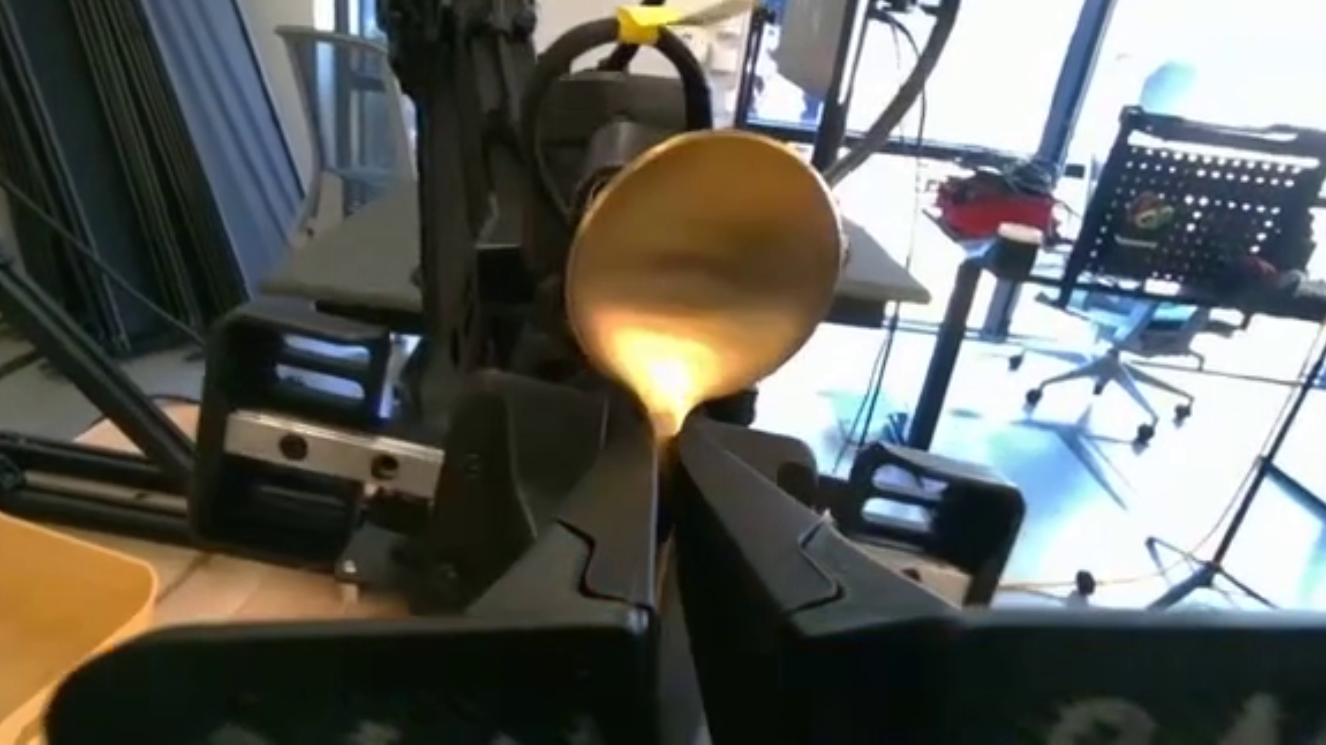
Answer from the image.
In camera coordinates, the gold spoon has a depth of 10.5 cm.
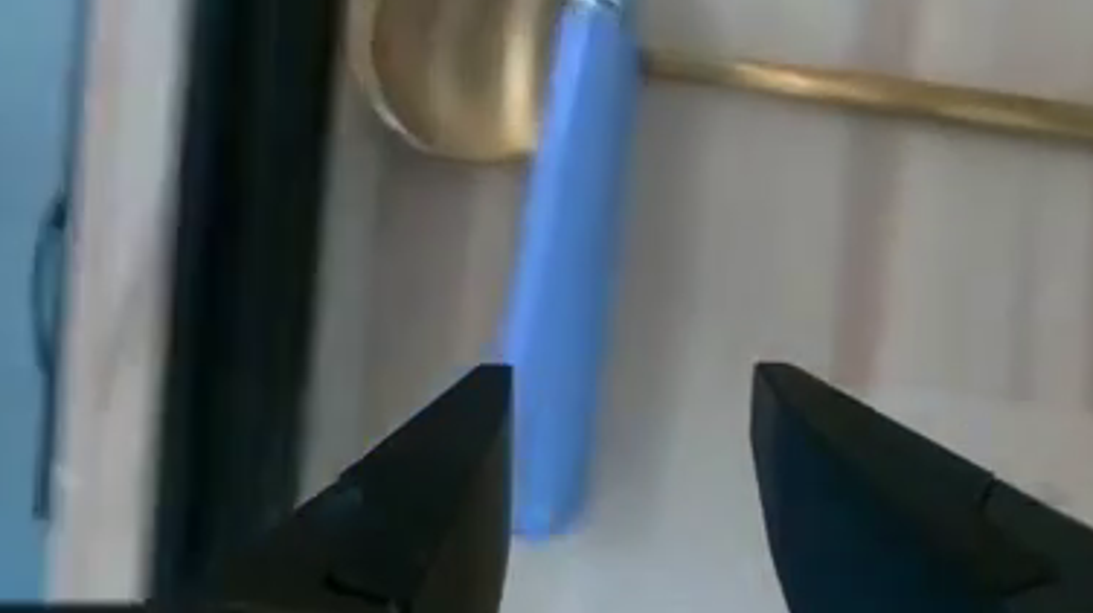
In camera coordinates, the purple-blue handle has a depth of 14.3 cm.
